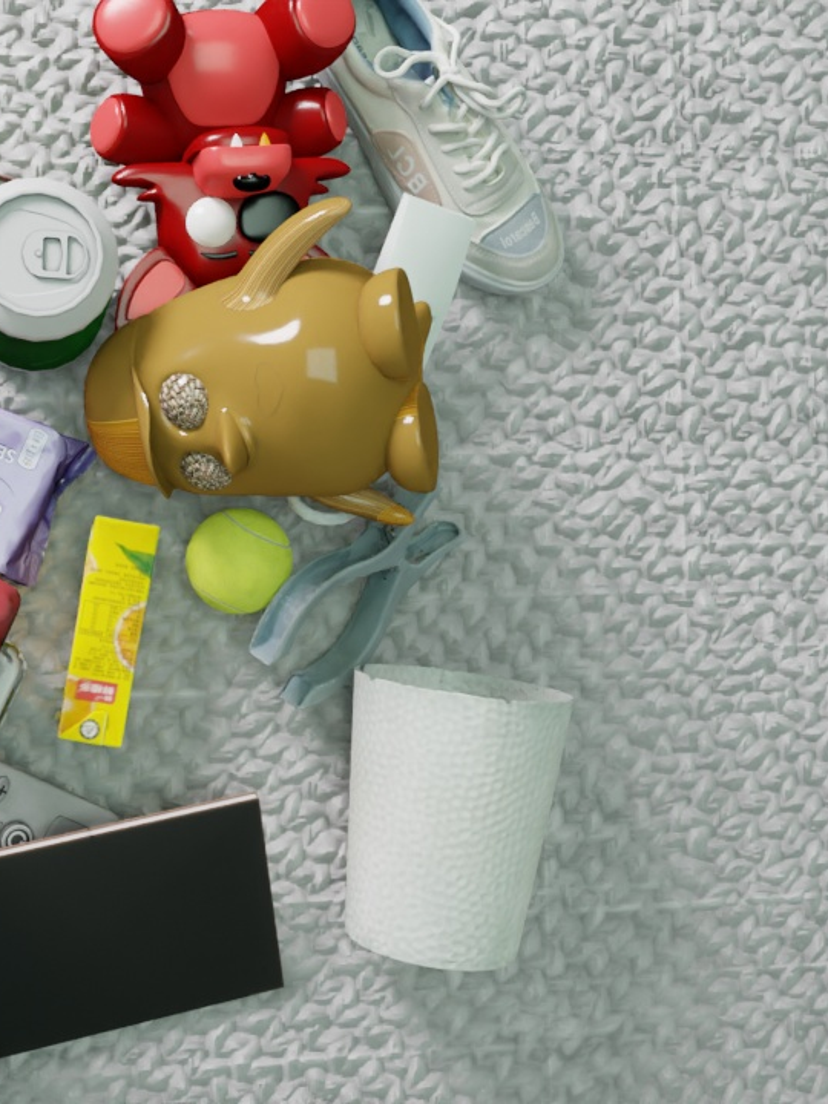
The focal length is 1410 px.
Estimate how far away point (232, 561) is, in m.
0.83
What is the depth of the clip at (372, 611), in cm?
85.9
